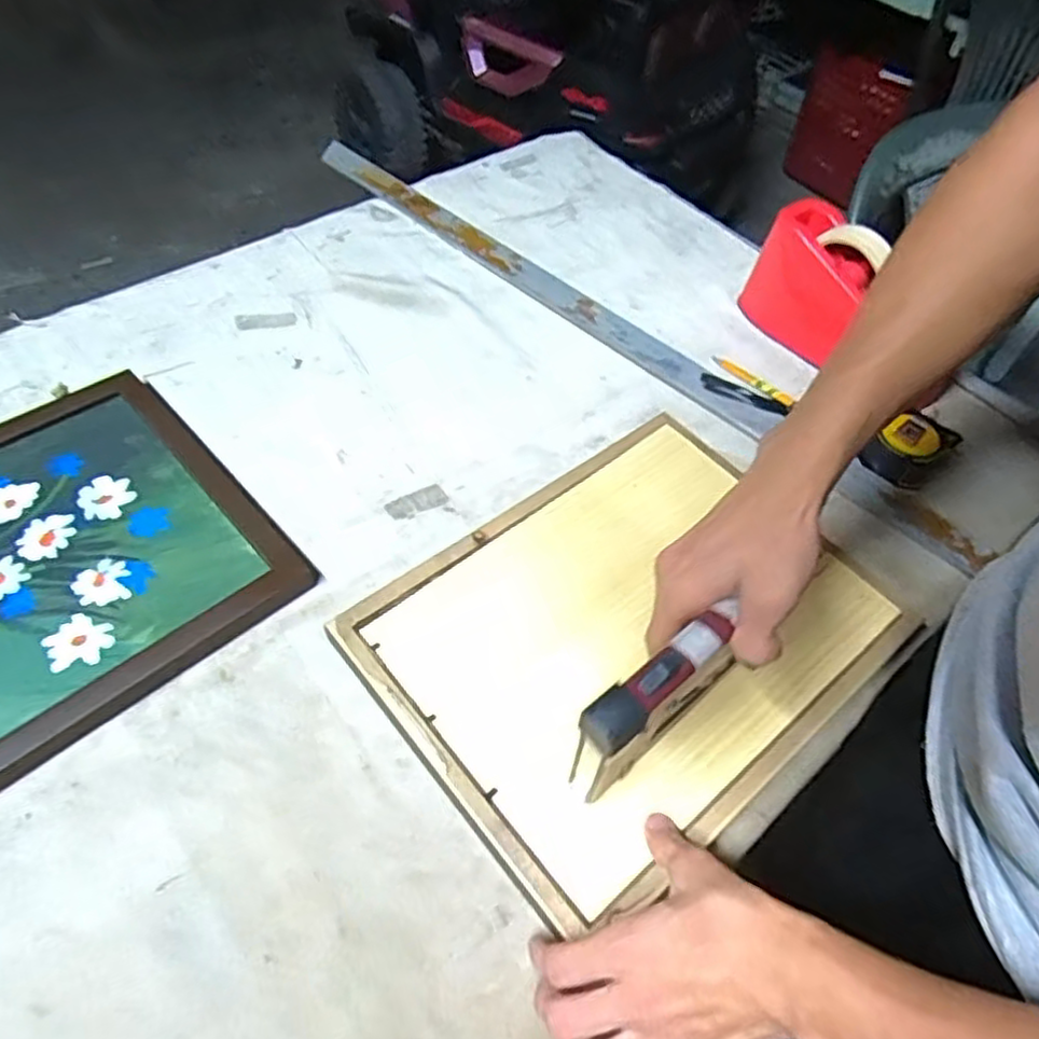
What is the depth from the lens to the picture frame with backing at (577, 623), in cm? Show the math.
Edge pixels: (485, 845), (851, 562)
Actual size across the line of sight ≈ 31.8 cm
Size in pixels = sqrt((851 - 485)^2 + (845 - 562)^2) = 463 px
Focal length ≈ 740 px
Distance = focal length * actual size / size in pixels = 740 * 31.8 / 463 = 50.8 cm
